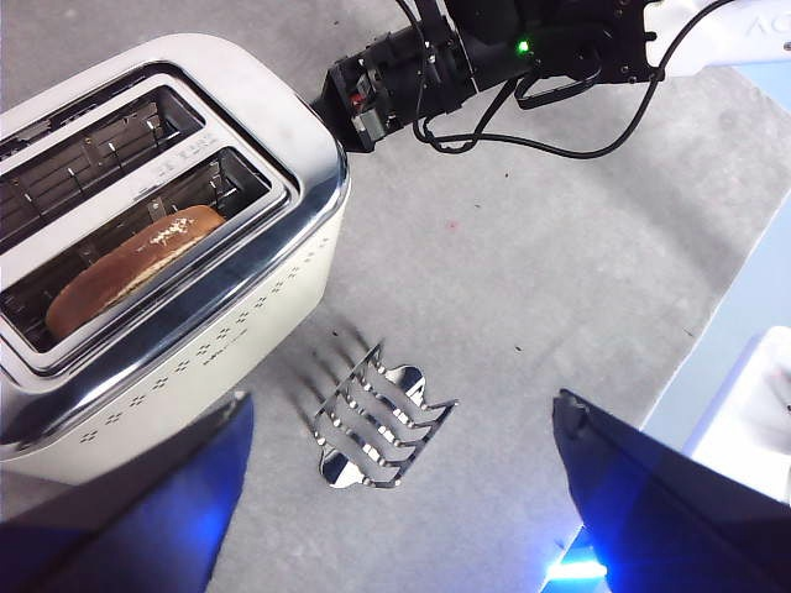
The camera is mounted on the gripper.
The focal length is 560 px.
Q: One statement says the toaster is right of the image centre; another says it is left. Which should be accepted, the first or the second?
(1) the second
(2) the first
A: (1) the second
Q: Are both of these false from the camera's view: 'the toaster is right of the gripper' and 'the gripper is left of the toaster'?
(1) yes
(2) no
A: (1) yes
